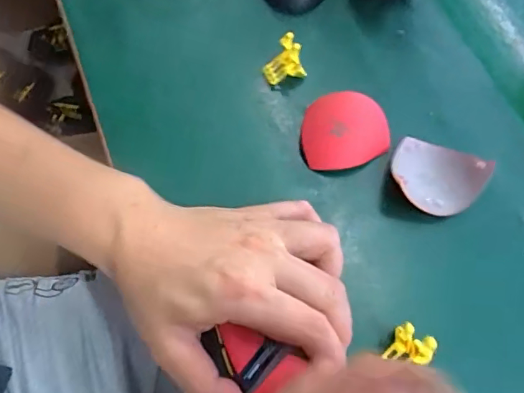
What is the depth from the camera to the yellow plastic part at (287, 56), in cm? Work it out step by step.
Opposite edges: (285, 33), (285, 82)
Real span across the view ≈ 3.7 cm
Span in pixels = 82 - 33 = 49 px
Focal length ≈ 470 px
Distance from the camera = focal length · real span / span in pixels = 470 · 3.7 / 49 = 35.5 cm
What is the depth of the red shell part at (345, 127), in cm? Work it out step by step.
Opposite edges: (299, 135), (390, 134)
Real span across the view ≈ 6.6 cm
Span in pixels = √((390 - 299)² + (135 - 134)²) = 91 px
Distance from the camera = focal length · real span / span in pixels = 470 · 6.6 / 91 = 34.1 cm
